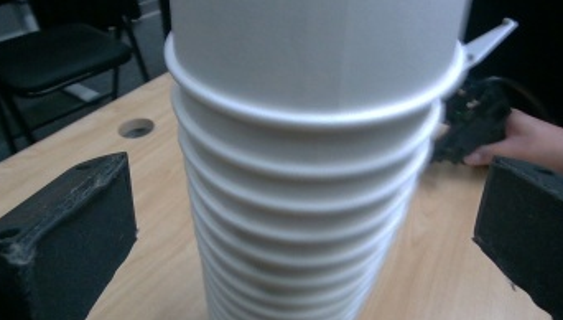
Depth check: is the point at (144, 66) in front of the point at (313, 264) from the camera's point of view?
A: Yes
B: No
B: No
Depth check: is the point at (155, 99) in front of the point at (285, 192) from the camera's point of view?
A: No
B: Yes
A: No
Depth check: is the point at (76, 88) in front of the point at (51, 84) from the camera's point of view?
A: No
B: Yes
A: No
What's the distance from my viewpoint to the point at (155, 289)?
A: 32 centimetres
B: 20 centimetres
C: 12 centimetres
D: 8 centimetres
A: 32 centimetres
